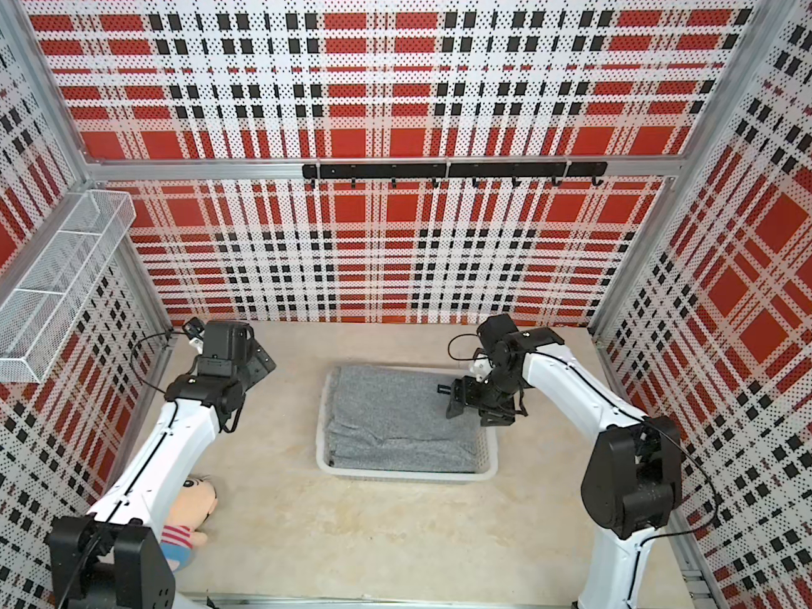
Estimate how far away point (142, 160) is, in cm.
91.5
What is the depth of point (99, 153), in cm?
89.8
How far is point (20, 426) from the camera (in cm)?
75.7
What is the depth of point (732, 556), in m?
0.83
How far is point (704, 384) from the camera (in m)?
0.90
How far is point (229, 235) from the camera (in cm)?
106.4
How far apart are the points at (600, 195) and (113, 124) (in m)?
0.99
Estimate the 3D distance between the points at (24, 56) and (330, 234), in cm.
60.6
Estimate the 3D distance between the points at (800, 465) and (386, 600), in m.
0.69
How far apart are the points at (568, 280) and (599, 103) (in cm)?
42.9
